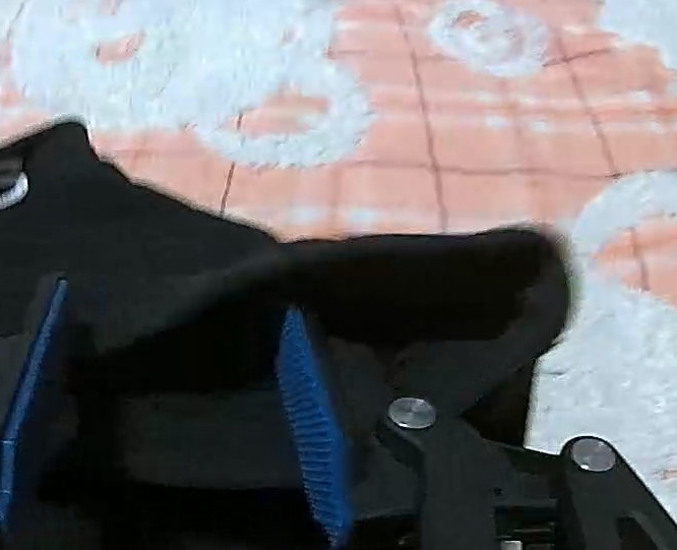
- What's the depth of the point at (414,121) in this frame? Measure in cm. Round it.
- In camera coordinates, the point at (414,121) has a depth of 26 cm.
- Which is nearer to the camera, would you say: the point at (350,544) or the point at (668,55)?
- Depth-wise, of the point at (350,544) and the point at (668,55), the nearer is the point at (350,544).
- Verify: the point at (430,277) has smaller depth from the camera than the point at (158,80).
- yes
